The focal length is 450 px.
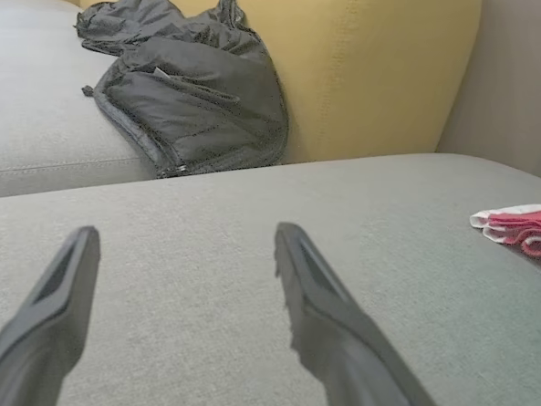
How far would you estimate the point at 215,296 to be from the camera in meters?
0.31

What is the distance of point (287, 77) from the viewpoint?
2.560 ft

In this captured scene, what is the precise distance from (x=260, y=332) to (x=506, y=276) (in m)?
0.23

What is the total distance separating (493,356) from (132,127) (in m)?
0.48

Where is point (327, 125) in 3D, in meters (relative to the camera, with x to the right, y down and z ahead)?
(0.091, -0.127, 0.755)

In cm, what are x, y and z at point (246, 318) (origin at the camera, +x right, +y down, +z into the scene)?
(-1.6, 7.4, 29.6)

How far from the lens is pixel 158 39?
28.74 inches

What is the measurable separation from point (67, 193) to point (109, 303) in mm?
179

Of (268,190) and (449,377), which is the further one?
(268,190)

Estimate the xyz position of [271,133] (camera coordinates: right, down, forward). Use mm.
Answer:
(0, -106, 694)

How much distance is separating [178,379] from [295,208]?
0.23 meters

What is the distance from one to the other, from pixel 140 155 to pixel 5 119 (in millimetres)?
208

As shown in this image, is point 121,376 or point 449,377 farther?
point 449,377

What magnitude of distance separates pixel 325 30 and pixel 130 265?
1.752 ft

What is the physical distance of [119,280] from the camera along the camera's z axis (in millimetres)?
303

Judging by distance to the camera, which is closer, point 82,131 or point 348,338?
point 348,338

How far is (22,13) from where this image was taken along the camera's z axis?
1447 millimetres

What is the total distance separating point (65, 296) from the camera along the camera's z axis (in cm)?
8.0

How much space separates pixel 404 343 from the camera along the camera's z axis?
0.31 metres

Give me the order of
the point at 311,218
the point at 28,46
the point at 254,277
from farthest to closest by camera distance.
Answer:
the point at 28,46 → the point at 311,218 → the point at 254,277

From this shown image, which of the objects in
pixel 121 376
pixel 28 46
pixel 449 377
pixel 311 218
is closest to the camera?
pixel 121 376

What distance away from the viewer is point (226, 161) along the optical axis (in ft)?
2.02

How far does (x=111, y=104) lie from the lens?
648mm
